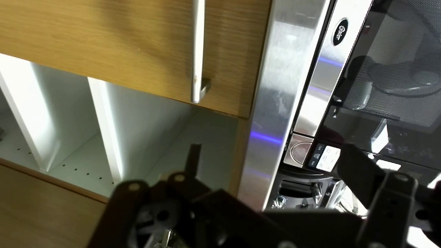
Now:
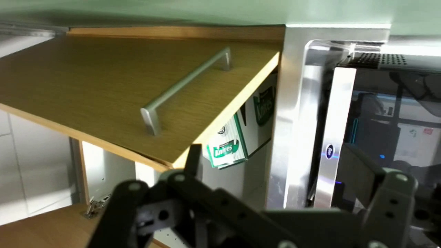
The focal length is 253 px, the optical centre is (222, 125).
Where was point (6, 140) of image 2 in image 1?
out of view
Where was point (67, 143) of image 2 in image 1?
out of view
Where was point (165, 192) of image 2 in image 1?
on the gripper
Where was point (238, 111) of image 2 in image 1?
out of view
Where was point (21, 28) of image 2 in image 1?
out of view
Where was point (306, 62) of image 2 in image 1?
out of view
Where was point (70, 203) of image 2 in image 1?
out of view
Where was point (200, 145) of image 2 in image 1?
moved
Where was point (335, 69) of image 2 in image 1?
out of view
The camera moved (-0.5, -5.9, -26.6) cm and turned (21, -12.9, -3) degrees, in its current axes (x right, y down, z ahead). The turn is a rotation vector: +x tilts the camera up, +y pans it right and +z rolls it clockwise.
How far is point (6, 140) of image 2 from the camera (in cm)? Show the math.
Same point in image 1: out of view, so can't triangulate
Estimated depth ≈ 81.8 cm
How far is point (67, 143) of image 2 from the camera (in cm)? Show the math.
Same point in image 1: out of view, so can't triangulate
Estimated depth ≈ 98.2 cm
